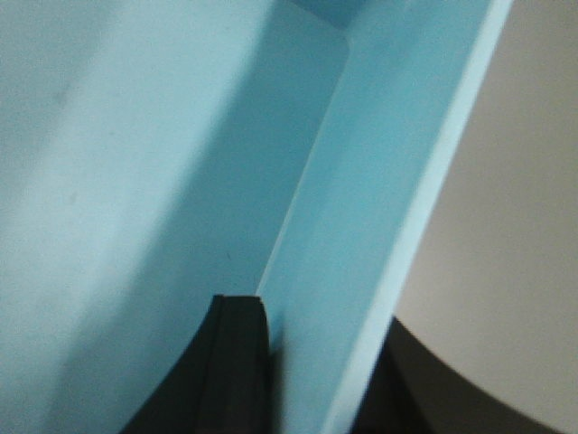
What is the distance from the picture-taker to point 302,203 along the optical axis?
0.605 feet

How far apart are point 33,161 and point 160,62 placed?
0.065 metres

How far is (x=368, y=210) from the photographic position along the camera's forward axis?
10.2 cm

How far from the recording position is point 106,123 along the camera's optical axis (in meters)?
0.185

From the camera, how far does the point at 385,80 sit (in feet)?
0.472

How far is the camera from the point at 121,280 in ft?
0.596

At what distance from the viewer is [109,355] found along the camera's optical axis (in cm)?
17.9

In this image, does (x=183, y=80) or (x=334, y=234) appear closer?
(x=334, y=234)

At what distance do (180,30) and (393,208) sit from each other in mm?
146

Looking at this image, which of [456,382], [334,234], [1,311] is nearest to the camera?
[456,382]

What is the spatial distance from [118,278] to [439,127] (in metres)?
0.144

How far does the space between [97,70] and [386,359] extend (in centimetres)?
16.6

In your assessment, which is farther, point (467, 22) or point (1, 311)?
point (1, 311)

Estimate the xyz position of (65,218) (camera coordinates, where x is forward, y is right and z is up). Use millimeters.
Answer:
(180, -89, -6)

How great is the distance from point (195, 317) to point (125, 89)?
3.97 inches

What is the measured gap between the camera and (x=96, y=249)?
0.181 metres

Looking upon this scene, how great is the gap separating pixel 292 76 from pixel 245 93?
2.3 centimetres

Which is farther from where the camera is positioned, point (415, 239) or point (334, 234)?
point (334, 234)

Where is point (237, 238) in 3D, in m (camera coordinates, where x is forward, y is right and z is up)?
(0.196, -0.022, -0.016)

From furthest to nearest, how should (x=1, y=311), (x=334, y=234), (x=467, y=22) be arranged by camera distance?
(x=1, y=311) → (x=334, y=234) → (x=467, y=22)

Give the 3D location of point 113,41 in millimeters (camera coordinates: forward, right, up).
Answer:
(188, -73, 67)

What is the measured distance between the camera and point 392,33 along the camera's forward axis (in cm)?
16.2

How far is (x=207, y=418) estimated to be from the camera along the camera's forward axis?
0.067 m
